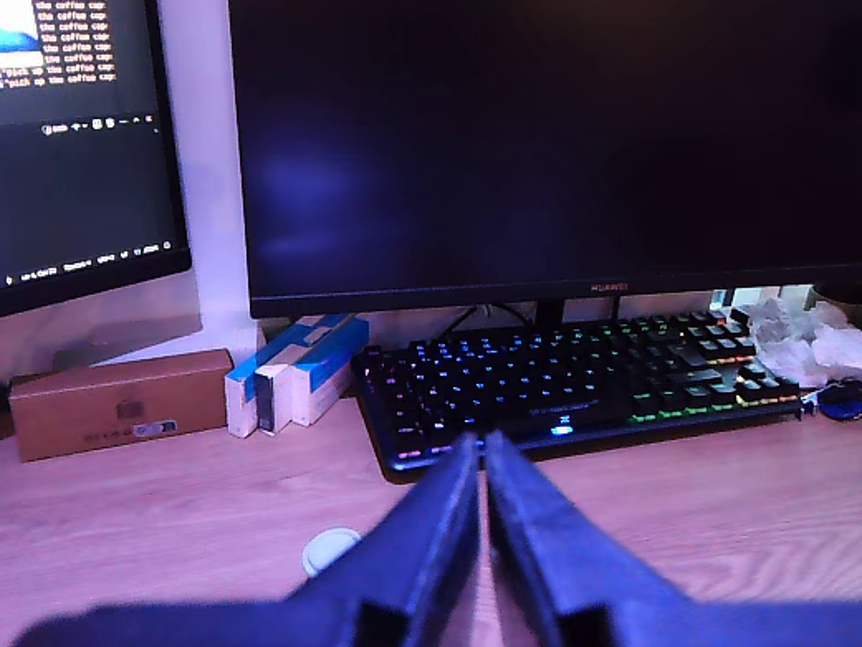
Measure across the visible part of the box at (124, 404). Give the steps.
Physical size ≈ 5.8 cm
Edges: (117, 365), (131, 442)
Size in the image = √((131 - 117)² + (442 - 365)²) = 78 px
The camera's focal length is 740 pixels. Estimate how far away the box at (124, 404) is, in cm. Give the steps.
Distance = focal length · physical size / size in the image = 740 · 5.8 / 78 = 55.0 cm
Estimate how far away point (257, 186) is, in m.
0.475
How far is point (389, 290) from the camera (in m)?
0.532
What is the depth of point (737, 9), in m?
0.521
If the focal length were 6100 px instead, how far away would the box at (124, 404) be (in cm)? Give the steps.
Distance = focal length · physical size / size in the image = 6100 · 5.8 / 78 = 453.6 cm
